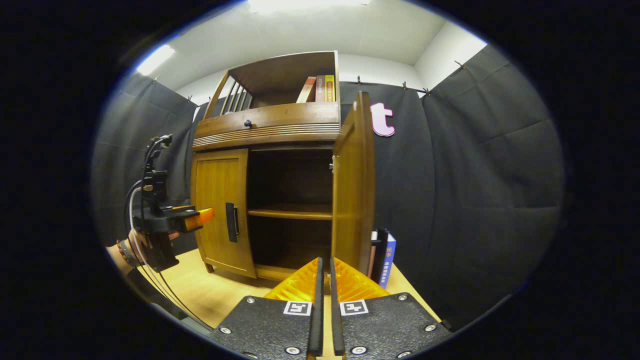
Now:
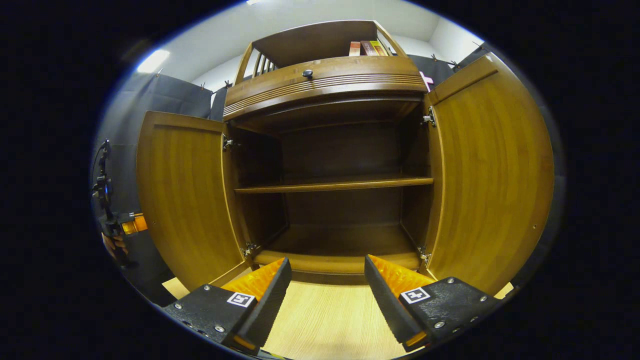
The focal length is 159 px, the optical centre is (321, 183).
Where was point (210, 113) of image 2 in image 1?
[191, 127]
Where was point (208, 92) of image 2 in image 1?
[193, 105]
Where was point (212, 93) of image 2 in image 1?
[196, 106]
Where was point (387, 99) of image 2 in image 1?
[306, 148]
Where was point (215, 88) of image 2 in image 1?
[200, 102]
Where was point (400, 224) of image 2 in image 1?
hidden
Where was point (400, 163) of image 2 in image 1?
hidden
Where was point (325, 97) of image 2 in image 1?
[257, 144]
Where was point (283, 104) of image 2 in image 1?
[230, 147]
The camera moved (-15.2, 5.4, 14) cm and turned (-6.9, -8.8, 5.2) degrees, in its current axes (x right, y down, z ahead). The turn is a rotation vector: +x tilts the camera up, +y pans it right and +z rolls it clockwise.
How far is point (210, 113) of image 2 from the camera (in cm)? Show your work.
Same point in image 1: (191, 127)
Lens distortion: too large to triangulate
Depth by eye: about 98.5 cm
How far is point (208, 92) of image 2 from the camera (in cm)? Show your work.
Same point in image 1: (193, 105)
Lens distortion: too large to triangulate
Depth by eye: about 92.5 cm
